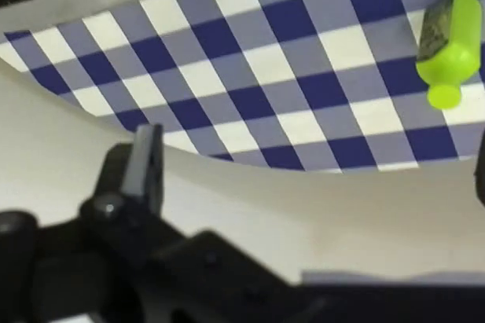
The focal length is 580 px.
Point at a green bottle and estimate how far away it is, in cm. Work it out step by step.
Position in the image: (448, 61)
Opposite edges: (418, 48), (480, 50)
Apparent size = √((480 - 418)² + (50 - 48)²) = 62 px
Actual size ≈ 4.4 cm
Distance from the camera = focal length × actual size / apparent size = 580 × 4.4 / 62 = 41.2 cm
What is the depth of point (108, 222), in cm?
11.0
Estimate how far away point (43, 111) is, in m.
0.795
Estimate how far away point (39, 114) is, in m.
0.791
